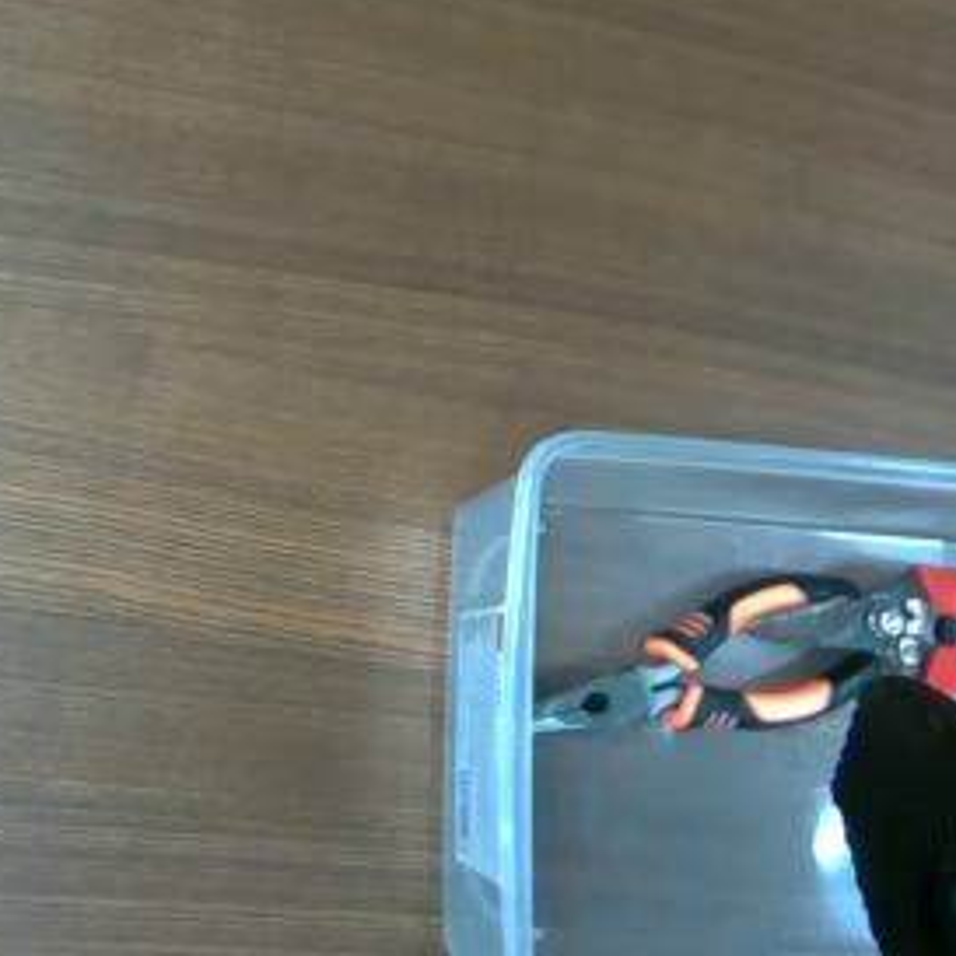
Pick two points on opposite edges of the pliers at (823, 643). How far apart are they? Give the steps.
Actual size: about 5.1 cm
Opposite edges: (823, 576), (824, 713)
Size in the image = sqrt((824 - 823)^2 + (713 - 576)^2) = 137 px
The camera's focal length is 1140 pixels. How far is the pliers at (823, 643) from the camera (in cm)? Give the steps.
Depth = focal length * actual size / size in the image = 1140 * 5.1 / 137 = 42.4 cm
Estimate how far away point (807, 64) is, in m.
0.518
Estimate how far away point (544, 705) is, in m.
0.412
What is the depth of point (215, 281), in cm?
43.8
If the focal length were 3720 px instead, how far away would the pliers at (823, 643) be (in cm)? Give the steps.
Depth = focal length * actual size / size in the image = 3720 * 5.1 / 137 = 138.5 cm
